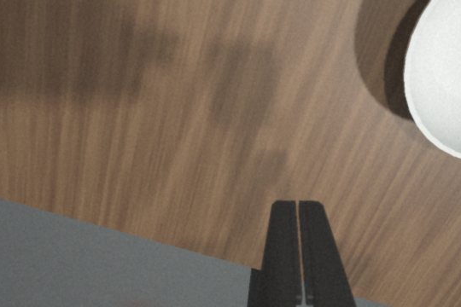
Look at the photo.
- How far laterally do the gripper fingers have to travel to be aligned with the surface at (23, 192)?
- 8.2in to the left
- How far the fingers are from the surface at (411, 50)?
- 4.9in
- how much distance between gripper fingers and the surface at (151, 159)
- 7.4in
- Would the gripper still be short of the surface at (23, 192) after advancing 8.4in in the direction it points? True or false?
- false
